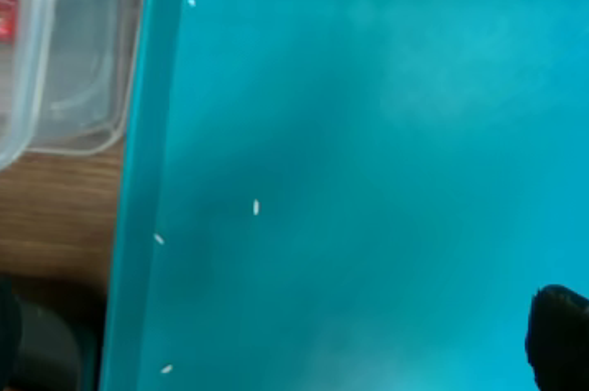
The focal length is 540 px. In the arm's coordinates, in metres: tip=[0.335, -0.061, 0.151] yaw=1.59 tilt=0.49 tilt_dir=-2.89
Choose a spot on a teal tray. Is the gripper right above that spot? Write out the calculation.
Teal tray: pixel (484, 91)
Where the gripper would land: (313, 197)
Offset right in the picture ≈ 0.076 m
Offset up in the picture ≈ 0.050 m
Picture right, in the arm's axes = (cos(yaw), sin(yaw)) = (cos(1.59), sin(1.59)) = (-0.019, 1.000)
Picture up, in the arm's axes = (-sin(yaw), cos(yaw)) = (-1.000, -0.019)
Move = offset right × picture right + offset up × picture up = 0.076 × (-0.019, 1.000) + 0.050 × (-1.000, -0.019) = (-0.051, 0.075) m
Target = tip + move = (0.335, -0.061) + (-0.051, 0.075) = (0.284, 0.014) m
Length of the move = √((-0.051)² + 0.075²) = 0.091 m
Lined up (within 0.02 m)? 0.091 ≥ 0.02, so no
